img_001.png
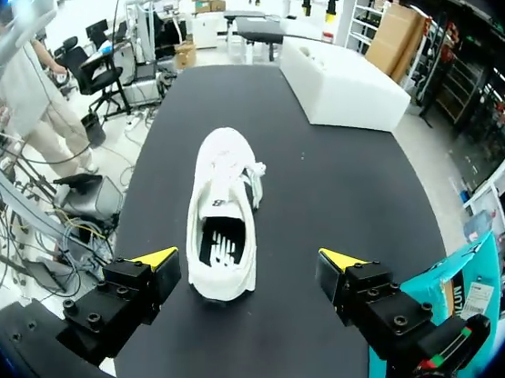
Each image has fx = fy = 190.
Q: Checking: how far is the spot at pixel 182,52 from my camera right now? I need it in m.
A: 2.12 m.
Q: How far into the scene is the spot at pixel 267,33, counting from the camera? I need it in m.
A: 1.11 m.
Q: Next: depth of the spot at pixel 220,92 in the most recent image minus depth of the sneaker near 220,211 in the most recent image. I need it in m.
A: 0.31 m.
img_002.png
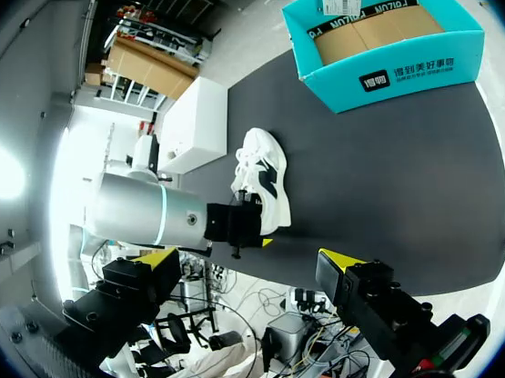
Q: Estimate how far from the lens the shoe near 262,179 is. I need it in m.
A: 0.44 m.
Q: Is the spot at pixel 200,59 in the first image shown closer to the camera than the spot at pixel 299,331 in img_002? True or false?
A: False.
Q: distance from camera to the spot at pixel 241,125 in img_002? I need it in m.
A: 0.64 m.
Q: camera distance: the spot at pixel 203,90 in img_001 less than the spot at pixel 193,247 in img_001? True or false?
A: False.
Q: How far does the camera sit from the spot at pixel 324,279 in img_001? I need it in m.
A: 0.09 m.
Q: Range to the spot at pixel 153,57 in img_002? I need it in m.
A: 2.45 m.
